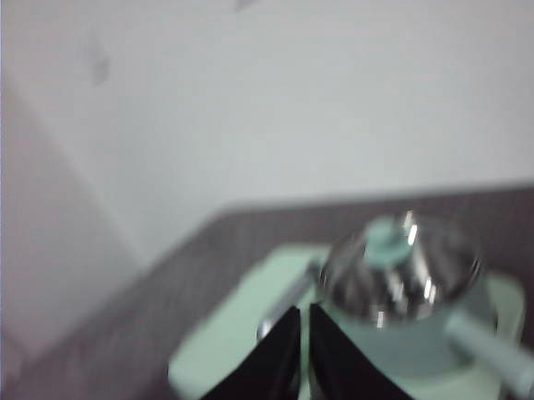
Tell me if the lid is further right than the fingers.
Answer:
Yes.
